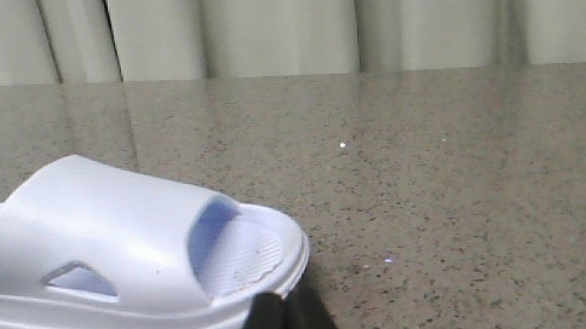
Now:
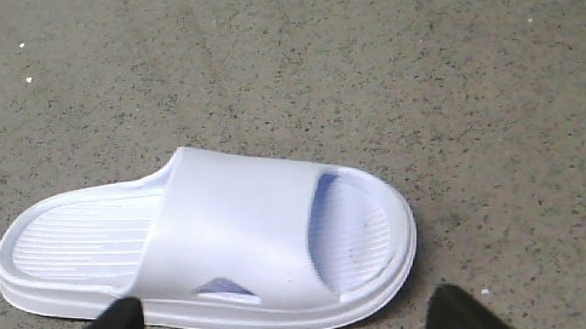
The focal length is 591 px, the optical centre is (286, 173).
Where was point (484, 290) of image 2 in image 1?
[376, 327]
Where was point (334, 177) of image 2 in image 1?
[234, 214]
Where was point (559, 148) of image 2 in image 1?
[465, 223]
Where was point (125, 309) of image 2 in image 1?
on the gripper
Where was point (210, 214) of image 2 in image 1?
[85, 200]
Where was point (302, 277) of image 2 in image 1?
[173, 270]
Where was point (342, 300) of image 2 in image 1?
[214, 305]
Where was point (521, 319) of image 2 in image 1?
out of view
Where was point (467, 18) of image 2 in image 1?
[388, 135]
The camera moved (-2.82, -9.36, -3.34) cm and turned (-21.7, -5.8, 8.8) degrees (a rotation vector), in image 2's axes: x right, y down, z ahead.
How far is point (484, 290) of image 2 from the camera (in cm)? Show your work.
In image 1: (376, 327)
Lens distortion: small
Corrected for the turn = (376, 327) rotated by (21.7, 5.8, -8.8) degrees = (442, 81)
Parallax in y = 81 - 290 = -209 px
Pixels from centre = 81 - 173 = -92 px
Depth = (focal length * move down - pixels from centre * move ahead) / parallax = (591 * (-9.36) - (-92) * (-3.34)) / (-209) = (-5531.76 - 307.28) / (-209) = -5839.04 / (-209) = 27.9 cm
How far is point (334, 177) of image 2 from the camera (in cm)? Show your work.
In image 1: (234, 214)
Lens distortion: small
Corrected for the turn = (234, 214) rotated by (21.7, 5.8, -8.8) degrees = (283, -12)
Parallax in y = -12 - 177 = -189 px
Pixels from centre = -12 - 173 = -185 px
Depth = (focal length * move down - pixels from centre * move ahead) / parallax = (591 * (-9.36) - (-185) * (-3.34)) / (-189) = (-5531.76 - 617.9) / (-189) = -6149.66 / (-189) = 32.5 cm
